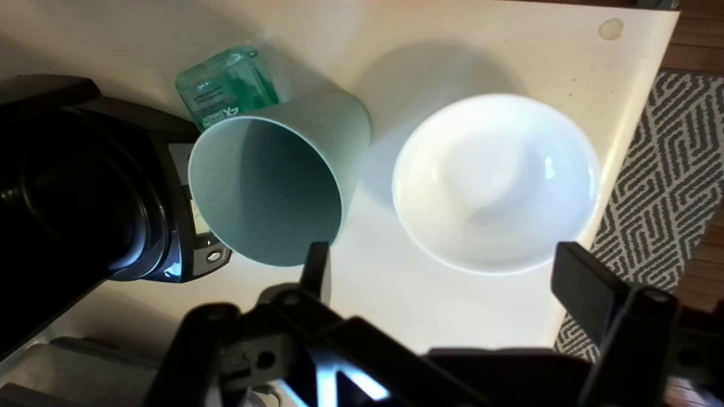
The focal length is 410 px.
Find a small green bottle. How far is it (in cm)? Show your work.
Position in the image: (224, 88)
Endpoints: (184, 102), (267, 70)
Size in the image = √((267 - 184)² + (102 - 70)²) = 89 px
Actual size ≈ 6.3 cm
Depth = focal length · actual size / size in the image = 410 · 6.3 / 89 = 29.0 cm
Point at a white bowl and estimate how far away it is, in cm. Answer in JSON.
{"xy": [496, 177], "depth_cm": 30.8}
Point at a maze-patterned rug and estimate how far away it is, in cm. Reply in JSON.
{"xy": [669, 182], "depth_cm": 112.8}
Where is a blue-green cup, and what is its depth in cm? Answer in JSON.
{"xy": [275, 163], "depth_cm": 29.2}
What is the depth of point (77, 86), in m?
0.35
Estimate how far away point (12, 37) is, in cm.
36.2
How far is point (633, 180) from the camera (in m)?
1.15
